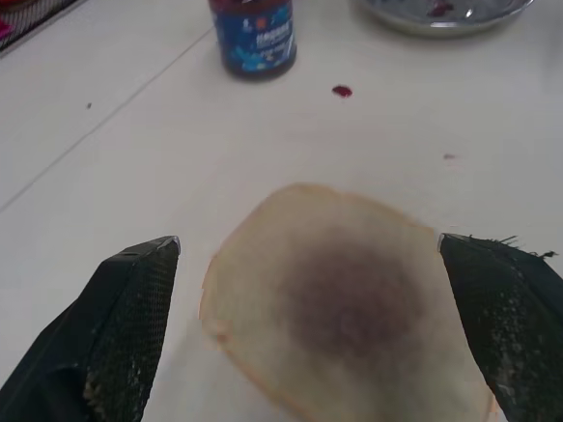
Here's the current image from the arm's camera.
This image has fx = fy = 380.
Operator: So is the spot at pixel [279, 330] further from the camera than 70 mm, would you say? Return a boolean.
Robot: True
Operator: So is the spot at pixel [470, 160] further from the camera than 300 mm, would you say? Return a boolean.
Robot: False
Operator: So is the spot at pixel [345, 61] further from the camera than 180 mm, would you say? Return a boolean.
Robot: True
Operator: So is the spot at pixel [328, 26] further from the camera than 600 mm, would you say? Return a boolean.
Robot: False
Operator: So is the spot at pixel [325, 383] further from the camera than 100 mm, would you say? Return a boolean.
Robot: True
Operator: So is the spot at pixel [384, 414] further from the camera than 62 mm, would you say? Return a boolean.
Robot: True
